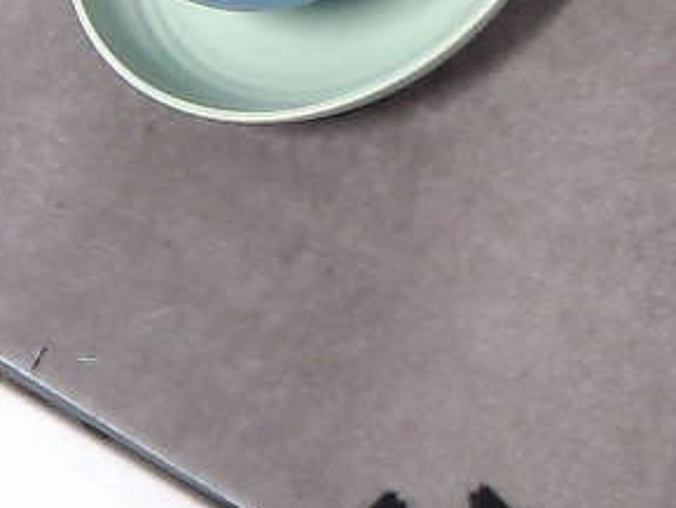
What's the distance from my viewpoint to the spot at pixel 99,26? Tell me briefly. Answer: About 15.9 inches.
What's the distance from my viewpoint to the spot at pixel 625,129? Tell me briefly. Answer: About 12.8 inches.
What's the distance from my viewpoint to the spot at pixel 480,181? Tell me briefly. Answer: About 13.4 inches.
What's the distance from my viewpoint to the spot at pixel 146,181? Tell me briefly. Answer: About 15.6 inches.
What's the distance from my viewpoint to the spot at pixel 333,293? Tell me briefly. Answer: About 13.8 inches.
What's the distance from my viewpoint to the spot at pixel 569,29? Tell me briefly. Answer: About 13.6 inches.
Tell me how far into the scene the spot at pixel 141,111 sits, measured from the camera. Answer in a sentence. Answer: It's 16.0 inches away.
